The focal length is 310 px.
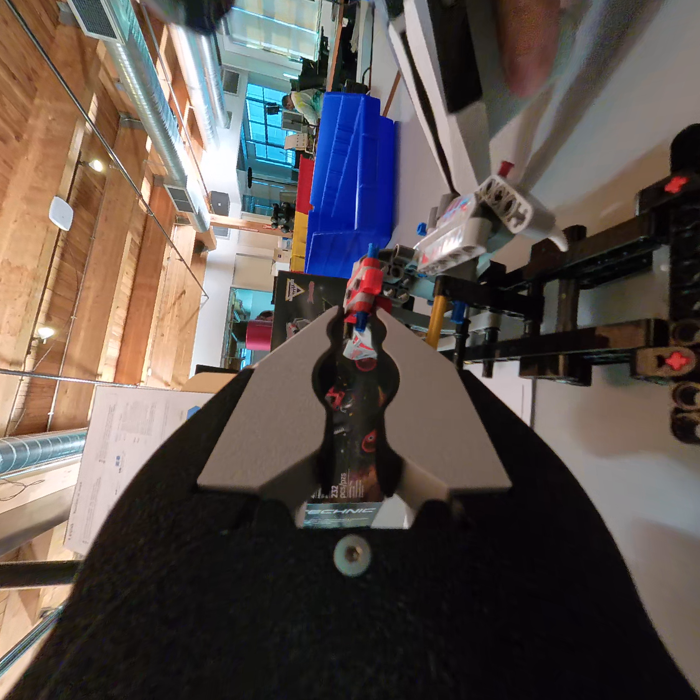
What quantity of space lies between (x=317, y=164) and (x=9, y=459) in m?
3.096

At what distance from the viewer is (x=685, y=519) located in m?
0.092

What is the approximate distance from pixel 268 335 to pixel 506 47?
1.763ft

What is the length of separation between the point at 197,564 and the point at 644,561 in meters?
0.137

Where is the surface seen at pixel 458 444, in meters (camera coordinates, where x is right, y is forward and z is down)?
(0.026, 0.073, 0.022)

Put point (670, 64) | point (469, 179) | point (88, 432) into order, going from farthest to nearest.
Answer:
point (88, 432) > point (469, 179) > point (670, 64)

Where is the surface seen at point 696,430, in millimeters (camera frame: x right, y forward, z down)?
(79, 70, 18)

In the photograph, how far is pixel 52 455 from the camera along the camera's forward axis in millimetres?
2677

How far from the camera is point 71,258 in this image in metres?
3.804

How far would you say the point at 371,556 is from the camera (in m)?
0.051

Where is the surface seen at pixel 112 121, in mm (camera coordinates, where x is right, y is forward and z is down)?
(-3275, 4265, -3167)

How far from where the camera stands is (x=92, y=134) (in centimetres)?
383.3

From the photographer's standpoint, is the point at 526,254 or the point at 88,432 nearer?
the point at 526,254

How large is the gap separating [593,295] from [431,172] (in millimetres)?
230

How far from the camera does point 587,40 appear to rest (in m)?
0.135

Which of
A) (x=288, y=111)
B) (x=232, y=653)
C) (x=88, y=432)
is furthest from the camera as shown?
(x=288, y=111)

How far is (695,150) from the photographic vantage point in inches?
3.11

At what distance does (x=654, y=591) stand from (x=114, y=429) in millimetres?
705

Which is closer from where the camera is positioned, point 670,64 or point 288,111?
point 670,64

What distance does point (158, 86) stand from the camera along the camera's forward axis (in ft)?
11.860

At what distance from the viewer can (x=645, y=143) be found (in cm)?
10.9

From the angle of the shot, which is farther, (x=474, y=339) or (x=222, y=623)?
(x=474, y=339)
